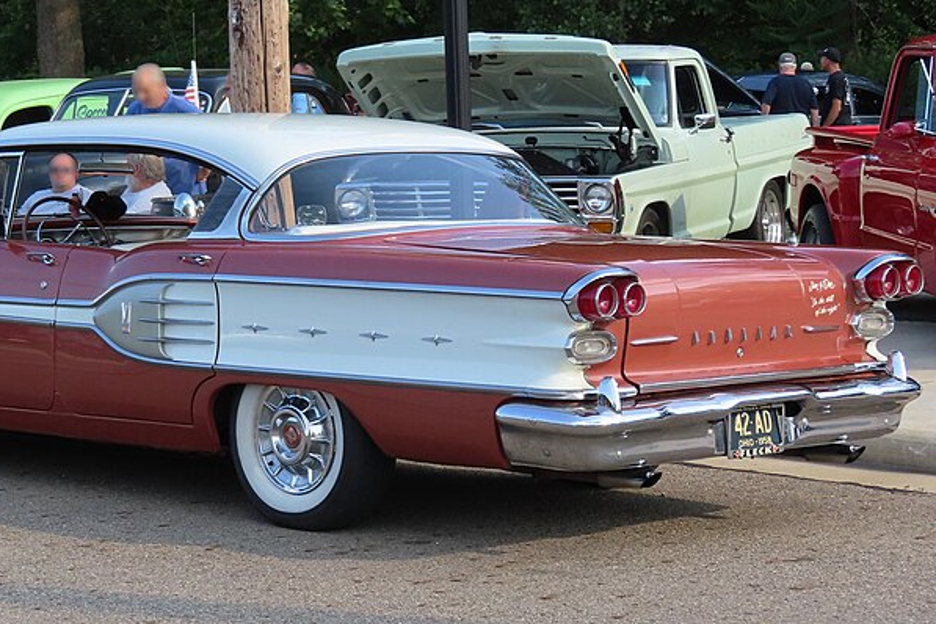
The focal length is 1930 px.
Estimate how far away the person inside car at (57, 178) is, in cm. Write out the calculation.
Edges: (72, 154), (19, 214)
Actual size ≈ 34.5 cm
Size in the image = √((72 - 19)² + (214 - 154)²) = 80 px
Distance = focal length · actual size / size in the image = 1930 · 34.5 / 80 = 832.3 cm
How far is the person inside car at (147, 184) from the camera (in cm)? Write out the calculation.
Edges: (147, 154), (147, 214)
Actual size ≈ 26.1 cm
Size in the image = 214 - 154 = 60 px
Distance = focal length · actual size / size in the image = 1930 · 26.1 / 60 = 839.5 cm
